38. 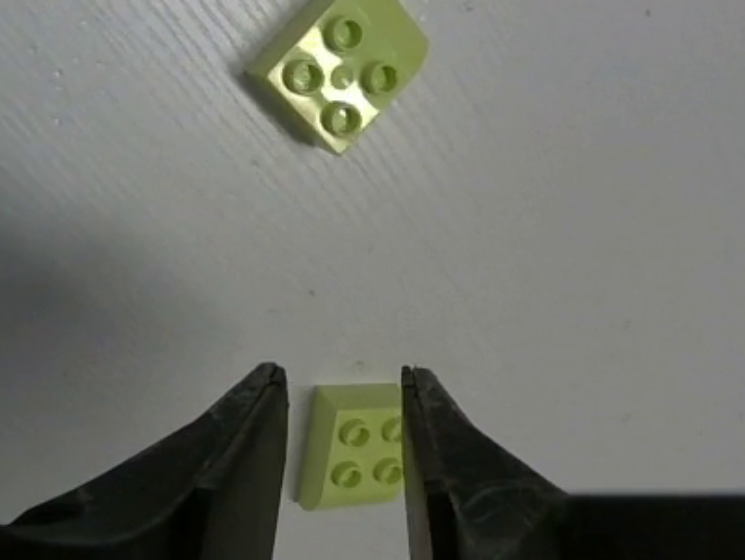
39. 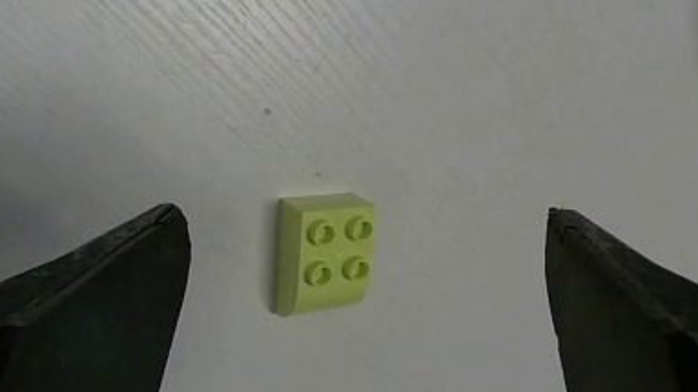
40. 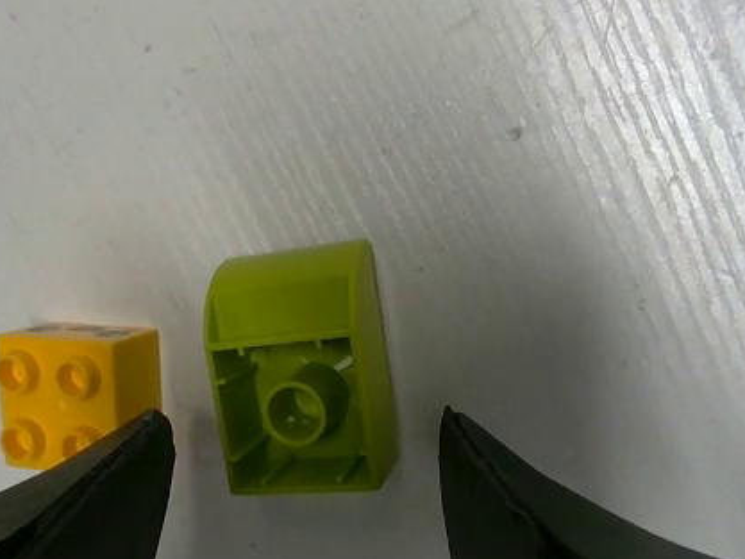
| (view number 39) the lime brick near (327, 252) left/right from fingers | 1.8 centimeters to the left |
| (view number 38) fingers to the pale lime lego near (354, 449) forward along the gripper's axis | 3.6 centimeters |
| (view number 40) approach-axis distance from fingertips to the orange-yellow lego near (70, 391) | 0.8 centimeters |
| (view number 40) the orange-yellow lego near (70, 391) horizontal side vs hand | left |
